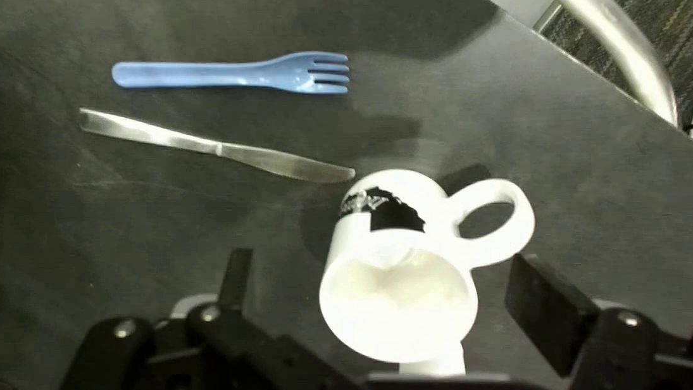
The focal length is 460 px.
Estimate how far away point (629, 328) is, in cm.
11.0
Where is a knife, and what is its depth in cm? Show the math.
Location: (285, 164)
Edges: (79, 118), (350, 178)
Apparent size = sqrt((350 - 79)**2 + (178 - 118)**2) = 278 px
Actual size ~ 21.6 cm
Distance = focal length * actual size / apparent size = 460 * 21.6 / 278 = 35.7 cm
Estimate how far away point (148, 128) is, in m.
0.356
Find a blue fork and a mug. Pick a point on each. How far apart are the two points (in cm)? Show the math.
Blue fork: at (301, 72), depth ~ 31.1 cm
Mug: at (397, 285), depth ~ 33.4 cm
Gap in the image plane ~ 16.2 cm
Depth gap = 33.4 - 31.1 = 2.3 cm
Straight-line distance = sqrt(gap in the image plane**2 + depth gap**2) = sqrt(16.2**2 + 2.3**2) = 16.4 cm
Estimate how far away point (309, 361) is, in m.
0.090
